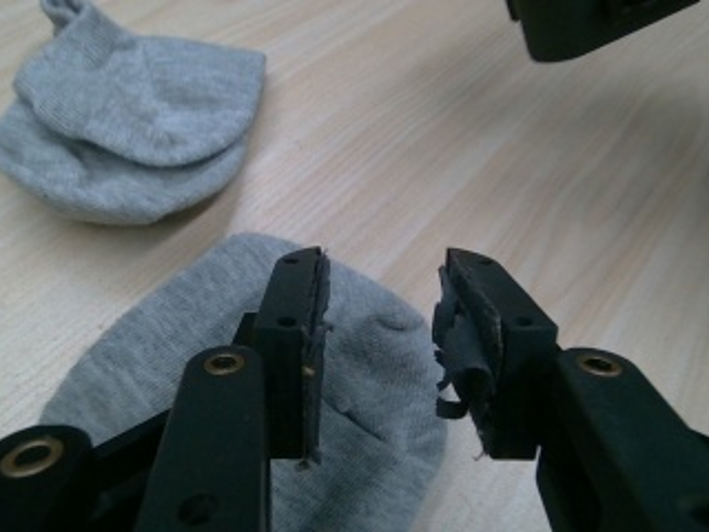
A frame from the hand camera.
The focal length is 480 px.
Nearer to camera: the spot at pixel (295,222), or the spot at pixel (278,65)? spot at pixel (295,222)
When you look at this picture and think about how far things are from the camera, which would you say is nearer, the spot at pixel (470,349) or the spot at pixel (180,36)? spot at pixel (470,349)
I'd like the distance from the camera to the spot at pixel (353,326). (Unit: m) 0.119
